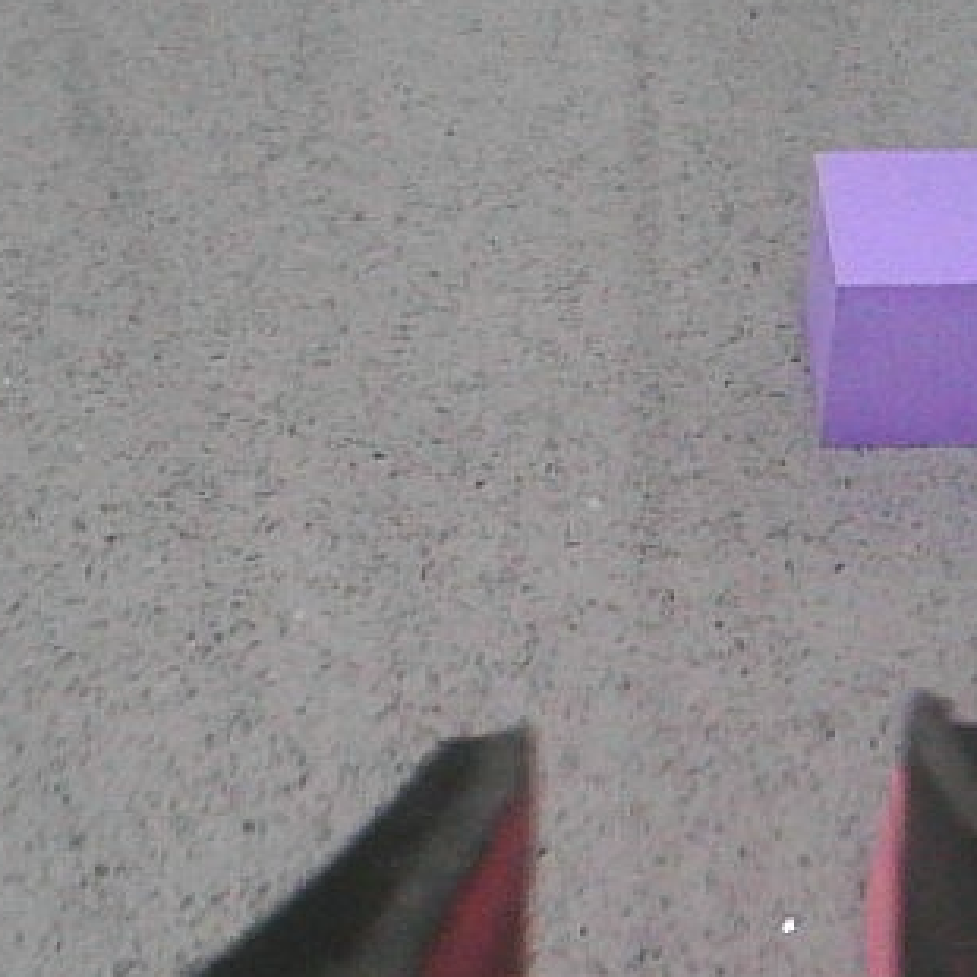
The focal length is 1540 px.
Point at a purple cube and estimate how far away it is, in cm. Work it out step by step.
Position in the image: (937, 285)
Edges: (936, 152), (936, 442)
Apparent span = 442 - 152 = 290 px
Physical span ≈ 8.3 cm
Distance from the camera = focal length * physical span / apparent span = 1540 * 8.3 / 290 = 44.1 cm
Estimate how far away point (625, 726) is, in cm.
38.0
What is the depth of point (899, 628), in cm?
40.2
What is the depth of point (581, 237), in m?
0.516
